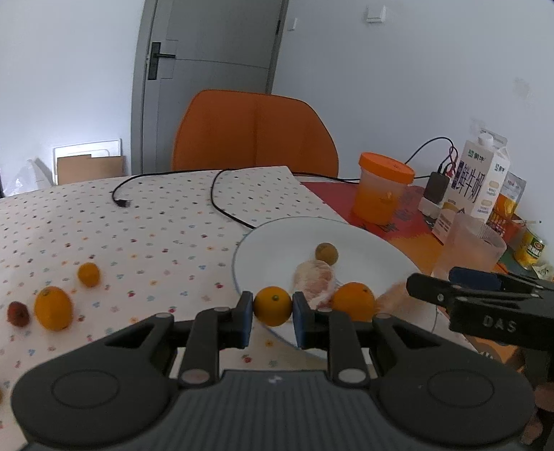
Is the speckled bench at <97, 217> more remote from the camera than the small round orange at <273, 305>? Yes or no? yes
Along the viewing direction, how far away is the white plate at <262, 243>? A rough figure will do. It's roughly 28 centimeters from the lens.
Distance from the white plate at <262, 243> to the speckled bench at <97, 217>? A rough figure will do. Estimated: 24 centimeters.
